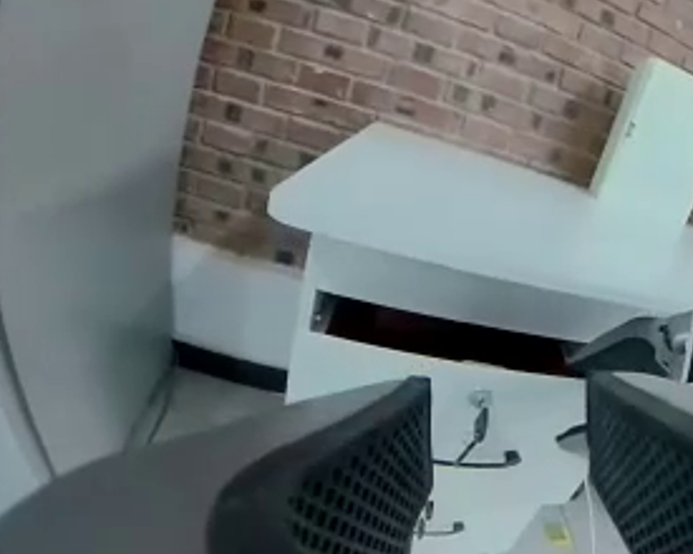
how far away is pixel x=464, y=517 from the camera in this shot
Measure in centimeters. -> 42.7cm
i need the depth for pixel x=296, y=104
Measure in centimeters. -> 78.8cm
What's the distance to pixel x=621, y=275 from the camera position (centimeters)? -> 26.6cm
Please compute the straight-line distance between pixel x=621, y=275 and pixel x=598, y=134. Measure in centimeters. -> 64.1cm
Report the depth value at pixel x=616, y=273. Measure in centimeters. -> 26.6cm
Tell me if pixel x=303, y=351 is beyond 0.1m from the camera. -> yep
